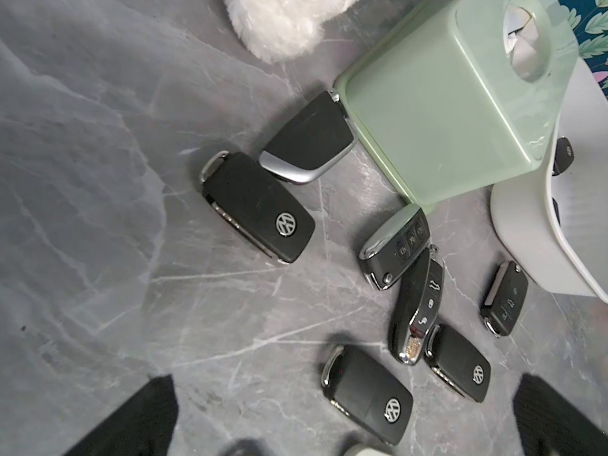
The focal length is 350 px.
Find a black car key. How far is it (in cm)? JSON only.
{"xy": [248, 197], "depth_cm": 19.0}
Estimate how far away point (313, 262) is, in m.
0.222
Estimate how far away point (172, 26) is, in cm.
19.8
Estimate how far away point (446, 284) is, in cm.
29.3
